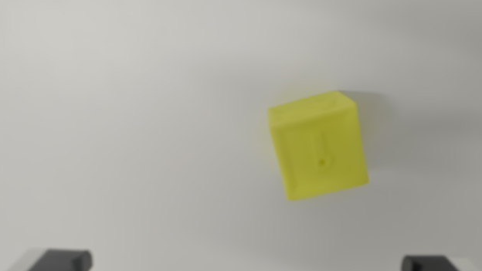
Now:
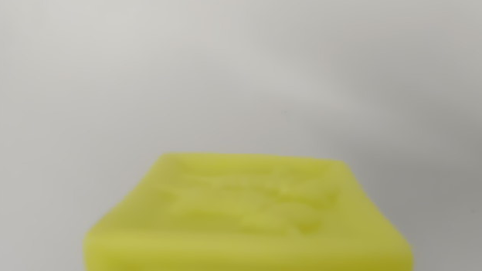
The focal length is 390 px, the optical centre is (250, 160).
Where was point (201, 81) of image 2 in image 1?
[259, 98]
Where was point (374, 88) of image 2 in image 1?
[405, 59]
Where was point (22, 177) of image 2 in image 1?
[138, 218]
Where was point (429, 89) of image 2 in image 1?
[453, 46]
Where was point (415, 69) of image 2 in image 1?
[436, 33]
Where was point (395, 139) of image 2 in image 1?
[436, 96]
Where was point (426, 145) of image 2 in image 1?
[464, 93]
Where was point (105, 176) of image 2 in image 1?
[202, 197]
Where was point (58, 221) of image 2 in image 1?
[175, 244]
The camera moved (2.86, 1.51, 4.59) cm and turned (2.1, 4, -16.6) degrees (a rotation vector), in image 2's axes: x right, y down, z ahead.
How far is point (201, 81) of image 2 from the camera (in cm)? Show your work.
Same point in image 1: (259, 98)
Lens distortion: small
Without the rotation = (259, 98) rotated by (-2.1, -4, 16.6) degrees = (247, 114)
Disparity in x = 247 - 201 = 46 px
Pixels from centre = 247 - 250 = -3 px
Depth = (focal length * move right - pixels from centre * move ahead) / disparity = (390 * 2.86 - (-3) * 4.59) / 46 = (1115.4 - (-13.77)) / 46 = 1129.17 / 46 = 24.5 cm
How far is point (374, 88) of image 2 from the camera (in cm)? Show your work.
Same point in image 1: (405, 59)
Lens distortion: small
Without the rotation = (405, 59) rotated by (-2.1, -4, 16.6) degrees = (393, 119)
Disparity in y = 119 - 88 = 31 px
Pixels from centre = 119 - 160 = -41 px
Depth = (focal length * move down - pixels from centre * move ahead) / disparity = (390 * 1.51 - (-41) * 4.59) / 31 = (588.9 - (-188.19)) / 31 = 777.09 / 31 = 25.1 cm
